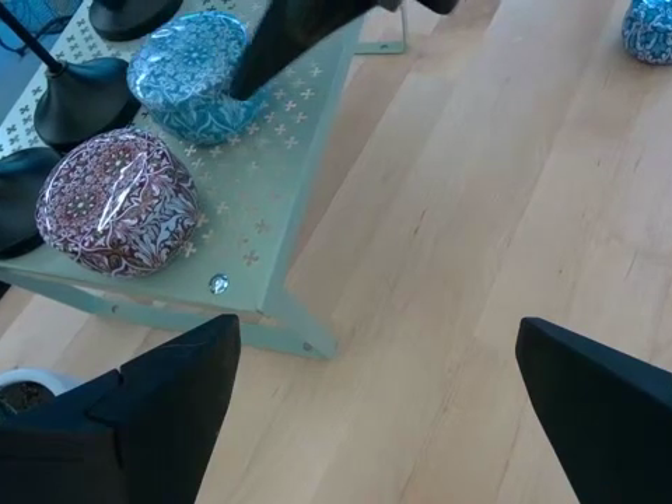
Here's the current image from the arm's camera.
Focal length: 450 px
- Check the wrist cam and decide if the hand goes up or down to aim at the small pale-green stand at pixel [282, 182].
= up
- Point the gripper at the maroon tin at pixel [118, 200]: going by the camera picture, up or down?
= up
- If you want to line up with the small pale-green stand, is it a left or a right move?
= left
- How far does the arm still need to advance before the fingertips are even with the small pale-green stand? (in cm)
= 12.1
